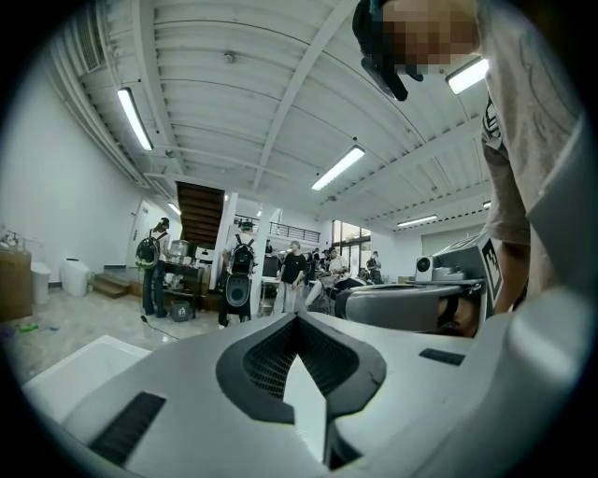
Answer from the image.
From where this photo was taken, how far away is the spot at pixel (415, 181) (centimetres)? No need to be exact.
About 225 centimetres
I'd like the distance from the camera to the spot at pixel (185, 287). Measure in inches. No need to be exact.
About 90 inches
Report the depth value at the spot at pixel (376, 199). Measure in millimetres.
About 3183 millimetres
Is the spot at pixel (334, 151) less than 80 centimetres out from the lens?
No
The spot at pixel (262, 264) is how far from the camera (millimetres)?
About 2892 millimetres
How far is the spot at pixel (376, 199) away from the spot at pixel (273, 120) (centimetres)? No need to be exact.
About 284 centimetres
